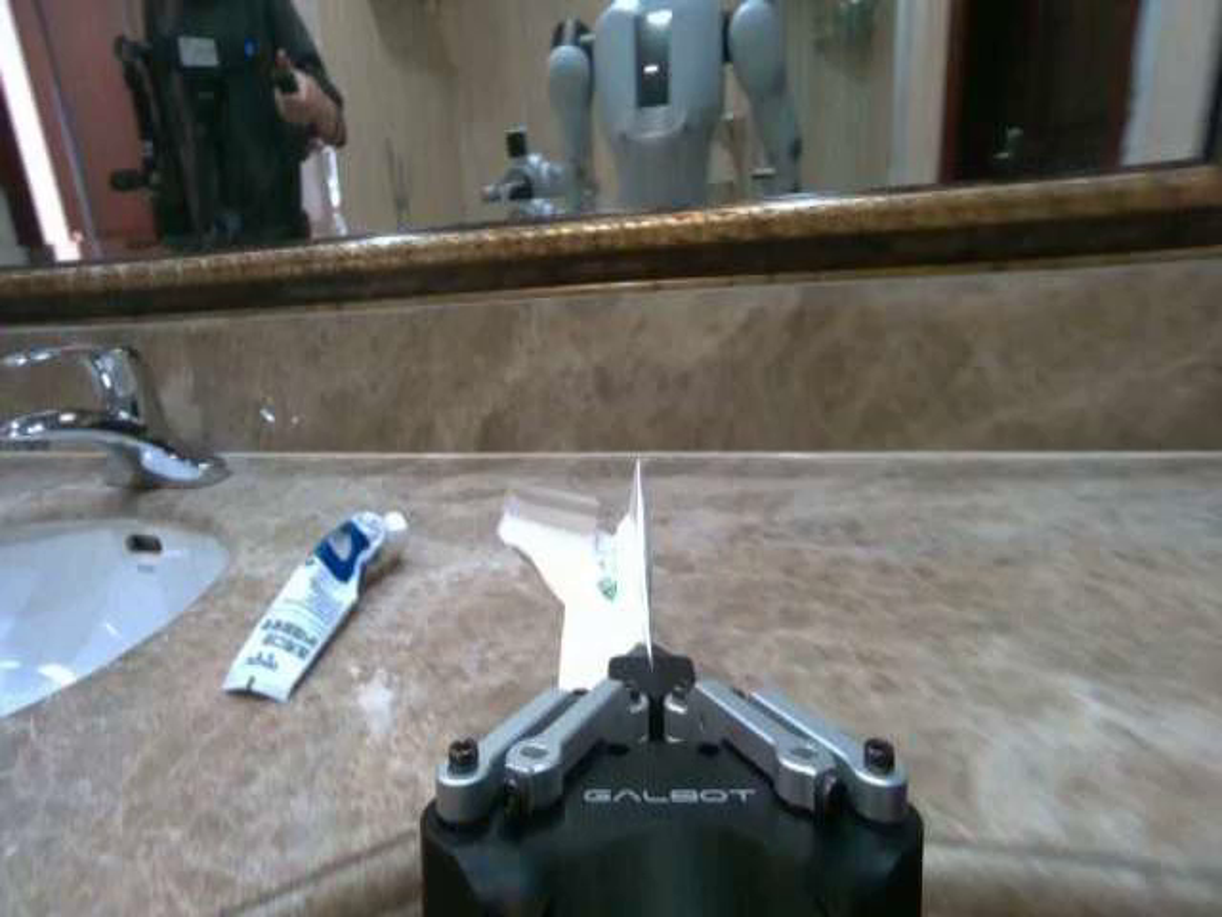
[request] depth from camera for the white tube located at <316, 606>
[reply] 40.9cm
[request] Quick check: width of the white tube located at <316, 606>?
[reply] 4.4cm
